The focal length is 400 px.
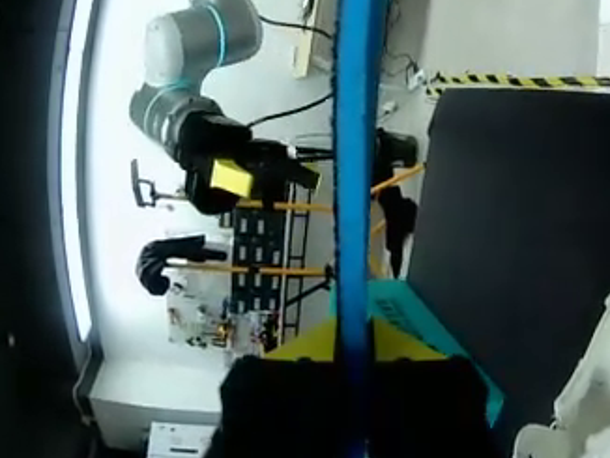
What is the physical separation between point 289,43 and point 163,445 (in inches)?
131.57

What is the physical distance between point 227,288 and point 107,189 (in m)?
1.339

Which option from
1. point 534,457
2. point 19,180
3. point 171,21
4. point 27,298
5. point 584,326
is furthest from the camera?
point 27,298

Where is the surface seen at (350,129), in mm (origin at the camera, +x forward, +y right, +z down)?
(71, 8, -18)

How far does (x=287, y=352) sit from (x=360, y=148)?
56 mm

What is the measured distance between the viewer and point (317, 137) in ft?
10.154

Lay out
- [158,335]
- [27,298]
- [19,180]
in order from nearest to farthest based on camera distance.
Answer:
[19,180], [27,298], [158,335]

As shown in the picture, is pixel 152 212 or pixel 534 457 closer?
pixel 534 457

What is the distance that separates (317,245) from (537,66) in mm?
2415

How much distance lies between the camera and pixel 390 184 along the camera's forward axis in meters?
2.495

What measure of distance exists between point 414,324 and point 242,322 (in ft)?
10.158

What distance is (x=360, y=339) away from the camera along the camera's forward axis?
9.2 cm

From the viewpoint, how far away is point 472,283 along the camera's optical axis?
1.896 feet

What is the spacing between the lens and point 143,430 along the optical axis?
298.8 cm

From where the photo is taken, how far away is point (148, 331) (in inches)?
138.72

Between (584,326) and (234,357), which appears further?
(234,357)

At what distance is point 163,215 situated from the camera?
3.180 metres

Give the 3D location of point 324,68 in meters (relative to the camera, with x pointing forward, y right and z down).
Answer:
(2.751, 0.131, -1.187)

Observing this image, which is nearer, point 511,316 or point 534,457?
point 534,457

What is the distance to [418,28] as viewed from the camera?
7.936ft

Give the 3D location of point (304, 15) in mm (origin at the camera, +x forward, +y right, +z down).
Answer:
(2576, -36, -1542)

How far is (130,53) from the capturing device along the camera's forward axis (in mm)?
2716

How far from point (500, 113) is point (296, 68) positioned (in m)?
2.535
